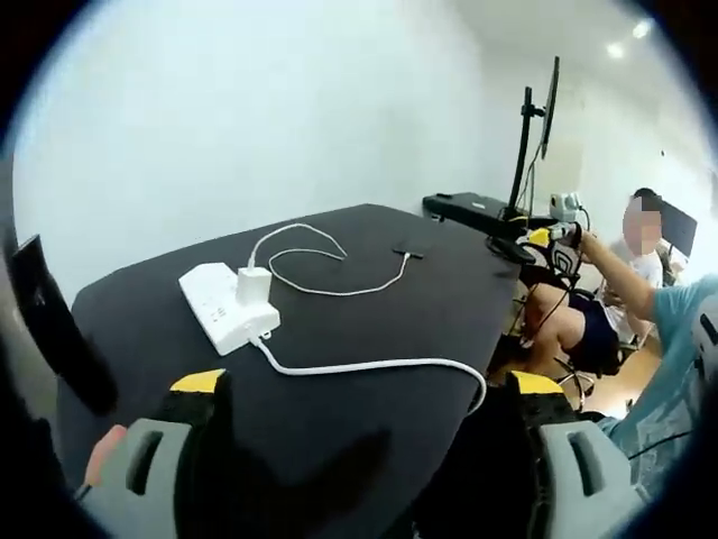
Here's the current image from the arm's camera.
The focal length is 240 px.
[INFO] depth at the power strip @ (224, 305): 290mm
[INFO] foreground pick, the spot at (393, 250) vs the spot at (327, 227): The spot at (393, 250)
[INFO] depth diff the spot at (201, 300) - the spot at (367, 410): 74mm
